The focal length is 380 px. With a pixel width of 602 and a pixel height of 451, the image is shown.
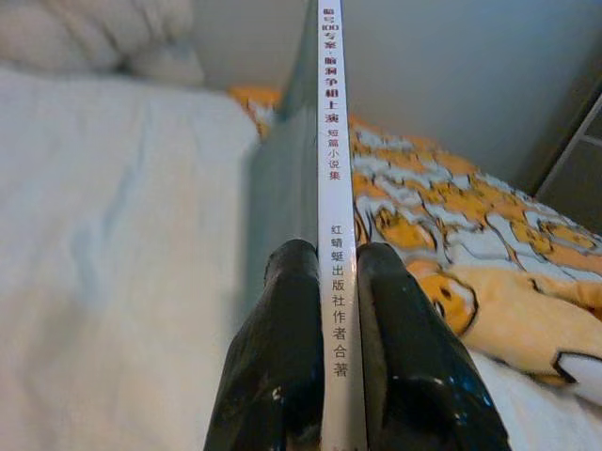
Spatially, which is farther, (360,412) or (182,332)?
(182,332)

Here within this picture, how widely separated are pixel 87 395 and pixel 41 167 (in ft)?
1.08

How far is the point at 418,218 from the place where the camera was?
63.1 cm

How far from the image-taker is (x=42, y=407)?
0.23 m

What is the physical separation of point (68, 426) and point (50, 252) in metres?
0.17

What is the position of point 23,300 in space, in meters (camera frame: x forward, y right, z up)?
(0.289, -0.213, -0.054)

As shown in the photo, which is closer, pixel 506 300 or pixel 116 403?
pixel 116 403

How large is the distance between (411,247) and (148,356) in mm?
364

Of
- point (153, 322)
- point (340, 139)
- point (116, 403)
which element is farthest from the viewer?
point (153, 322)

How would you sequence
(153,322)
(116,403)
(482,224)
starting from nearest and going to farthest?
(116,403)
(153,322)
(482,224)

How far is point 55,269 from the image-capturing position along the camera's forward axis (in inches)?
12.75

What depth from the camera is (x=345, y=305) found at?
0.289ft

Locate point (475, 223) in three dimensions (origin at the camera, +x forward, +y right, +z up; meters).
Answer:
(0.705, 0.314, 0.011)

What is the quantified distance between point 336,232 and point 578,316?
44.8cm

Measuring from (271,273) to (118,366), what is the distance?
0.760ft

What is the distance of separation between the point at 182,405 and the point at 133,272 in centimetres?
14.2

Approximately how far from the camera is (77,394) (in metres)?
0.24

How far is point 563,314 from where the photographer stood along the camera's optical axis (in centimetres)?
41.8

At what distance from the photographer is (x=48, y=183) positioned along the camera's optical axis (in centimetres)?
43.1

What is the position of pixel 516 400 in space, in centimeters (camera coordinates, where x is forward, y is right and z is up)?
(34.2, 19.0, -15.4)

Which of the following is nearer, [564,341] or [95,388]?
[95,388]

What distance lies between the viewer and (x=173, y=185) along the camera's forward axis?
50.9cm

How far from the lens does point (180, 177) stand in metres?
0.54
